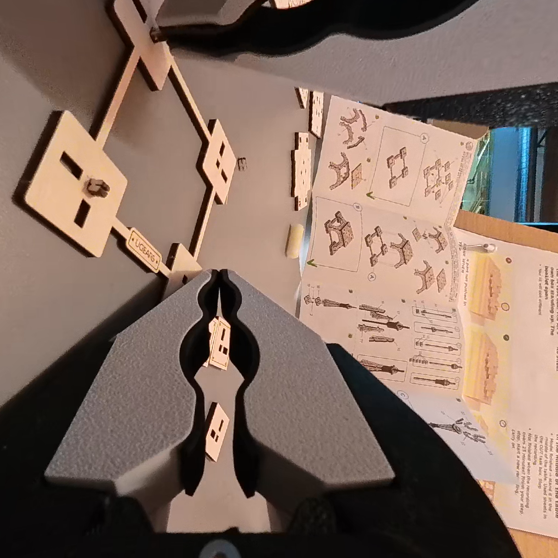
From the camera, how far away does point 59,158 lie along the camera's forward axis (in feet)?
0.259

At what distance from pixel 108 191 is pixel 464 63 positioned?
93 mm

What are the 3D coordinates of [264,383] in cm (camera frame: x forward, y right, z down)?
(8.2, -0.4, 2.4)

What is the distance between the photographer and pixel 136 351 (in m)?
0.085

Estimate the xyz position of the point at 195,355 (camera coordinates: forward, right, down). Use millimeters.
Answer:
(99, -24, 22)

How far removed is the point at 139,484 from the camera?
0.196 ft

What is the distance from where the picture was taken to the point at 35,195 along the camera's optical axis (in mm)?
73

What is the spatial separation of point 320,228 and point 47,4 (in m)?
0.292

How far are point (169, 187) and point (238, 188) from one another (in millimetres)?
66

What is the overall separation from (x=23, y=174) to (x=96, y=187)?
17 mm

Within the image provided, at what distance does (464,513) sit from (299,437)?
0.028 m

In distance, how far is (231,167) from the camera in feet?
0.568

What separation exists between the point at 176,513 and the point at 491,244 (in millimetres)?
428

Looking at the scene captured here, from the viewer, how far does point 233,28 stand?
101mm

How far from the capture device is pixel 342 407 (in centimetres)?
7.8

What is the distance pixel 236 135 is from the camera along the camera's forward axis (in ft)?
0.601

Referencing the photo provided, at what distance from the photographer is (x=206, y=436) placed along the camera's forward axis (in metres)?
0.164

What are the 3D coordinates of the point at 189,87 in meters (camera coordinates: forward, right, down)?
(0.138, -0.034, -0.070)
